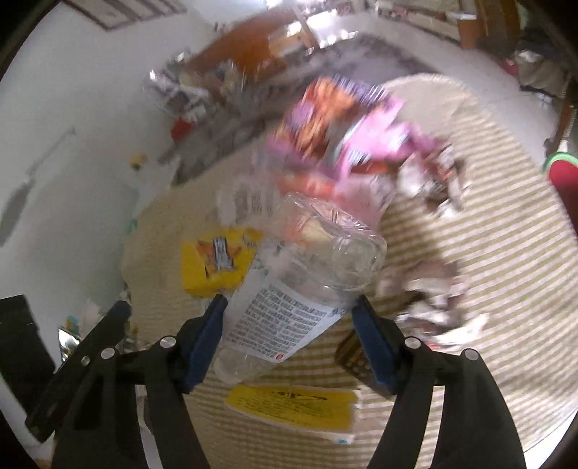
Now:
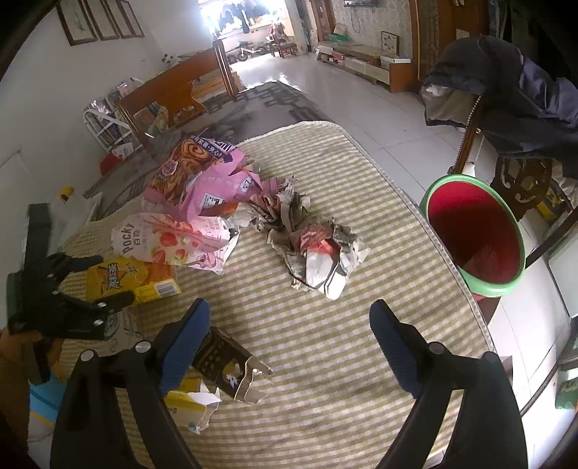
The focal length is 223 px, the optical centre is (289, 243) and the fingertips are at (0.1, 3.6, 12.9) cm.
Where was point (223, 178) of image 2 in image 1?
[380, 130]
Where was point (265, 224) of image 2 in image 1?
[430, 193]
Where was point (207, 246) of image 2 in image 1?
[358, 216]
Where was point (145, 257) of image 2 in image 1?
[271, 226]
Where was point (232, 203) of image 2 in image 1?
[381, 162]
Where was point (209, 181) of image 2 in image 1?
[365, 132]
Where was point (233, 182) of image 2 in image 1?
[390, 136]
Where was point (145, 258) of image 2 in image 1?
[270, 227]
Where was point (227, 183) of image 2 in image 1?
[382, 136]
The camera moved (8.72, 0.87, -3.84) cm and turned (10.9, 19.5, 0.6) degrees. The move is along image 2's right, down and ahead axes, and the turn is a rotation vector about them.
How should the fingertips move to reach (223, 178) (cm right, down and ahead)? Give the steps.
Same point in image 1: (380, 130)
Lens distortion: too large to triangulate
Depth ≈ 21.4 cm
Right of the camera ≈ -6.7 cm
Down from the camera ≈ -6.6 cm
Offset = (right, down, depth) − fingertips = (-6.7, -6.6, 21.4) − (0.1, 3.6, 12.9) = (-6.8, -10.2, 8.5) cm
Would the fingertips close on that exact spot? no
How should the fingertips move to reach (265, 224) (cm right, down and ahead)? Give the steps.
Same point in image 1: (430, 193)
Lens distortion: too large to triangulate
Depth ≈ 22.7 cm
Right of the camera = (x − centre x) × depth / focal length = (265 − 289) × 22.7 / 223 = -2.4 cm
Down from the camera = (y − centre y) × depth / focal length = (224 − 243) × 22.7 / 223 = -1.9 cm
Offset = (right, down, depth) − fingertips = (-2.4, -1.9, 22.7) − (0.1, 3.6, 12.9) = (-2.5, -5.5, 9.8) cm
Would the fingertips close on that exact spot? no
